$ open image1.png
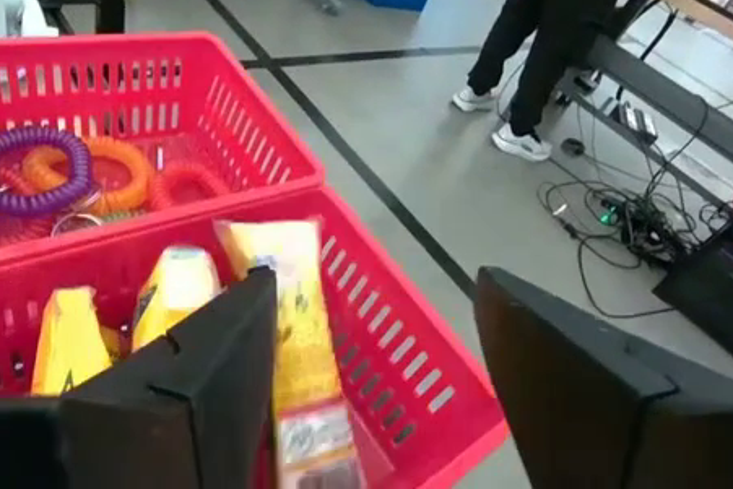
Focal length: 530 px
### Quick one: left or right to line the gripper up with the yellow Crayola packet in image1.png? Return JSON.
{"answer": "left"}

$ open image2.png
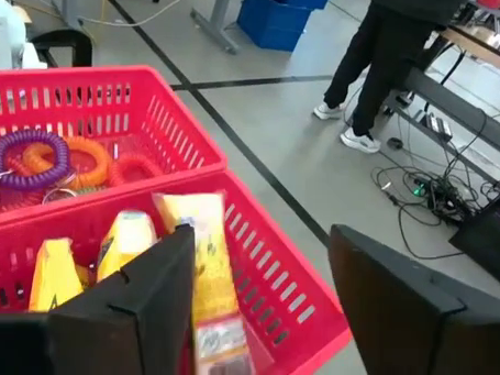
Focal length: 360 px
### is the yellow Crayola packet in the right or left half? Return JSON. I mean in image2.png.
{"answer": "left"}

